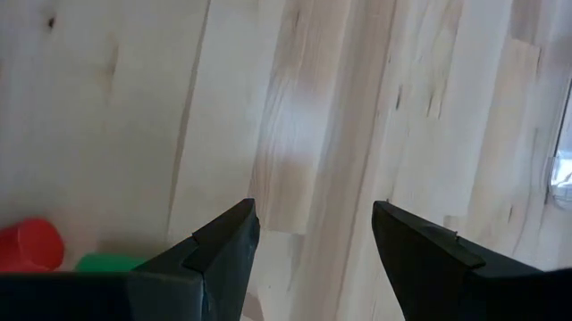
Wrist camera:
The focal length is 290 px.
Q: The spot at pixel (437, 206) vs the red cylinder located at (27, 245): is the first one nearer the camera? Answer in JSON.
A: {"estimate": false}
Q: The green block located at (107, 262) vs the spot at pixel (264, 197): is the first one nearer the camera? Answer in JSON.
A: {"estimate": true}
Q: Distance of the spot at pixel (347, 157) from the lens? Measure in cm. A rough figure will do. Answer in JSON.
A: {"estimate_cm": 20}
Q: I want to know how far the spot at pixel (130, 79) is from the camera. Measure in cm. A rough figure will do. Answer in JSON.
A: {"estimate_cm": 16}
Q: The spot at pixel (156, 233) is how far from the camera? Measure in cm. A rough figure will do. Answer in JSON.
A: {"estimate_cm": 17}
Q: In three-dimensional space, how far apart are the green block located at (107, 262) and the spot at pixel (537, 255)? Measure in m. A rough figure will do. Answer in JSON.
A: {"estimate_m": 0.33}
